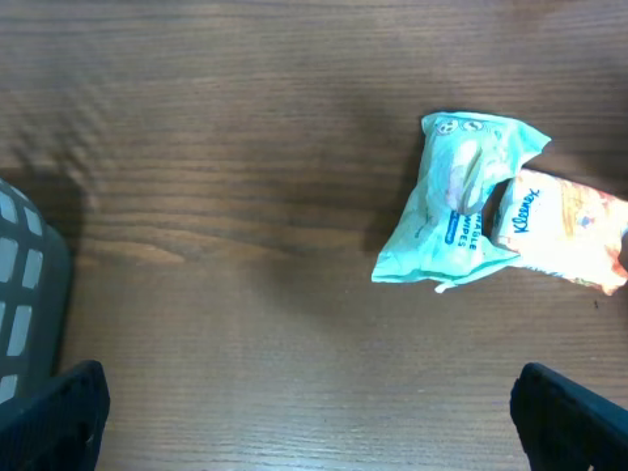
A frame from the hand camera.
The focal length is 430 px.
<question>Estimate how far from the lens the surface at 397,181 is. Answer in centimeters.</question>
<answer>approx. 28.3 centimeters</answer>
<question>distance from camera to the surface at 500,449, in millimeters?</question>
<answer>approx. 239 millimeters</answer>
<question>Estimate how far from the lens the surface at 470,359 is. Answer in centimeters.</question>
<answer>approx. 25.3 centimeters</answer>
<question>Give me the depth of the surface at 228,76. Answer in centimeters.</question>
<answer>approx. 31.3 centimeters</answer>
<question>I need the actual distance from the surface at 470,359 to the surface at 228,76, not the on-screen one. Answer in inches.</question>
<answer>approx. 10.0 inches</answer>
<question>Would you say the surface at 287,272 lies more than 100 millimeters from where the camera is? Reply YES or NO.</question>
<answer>YES</answer>
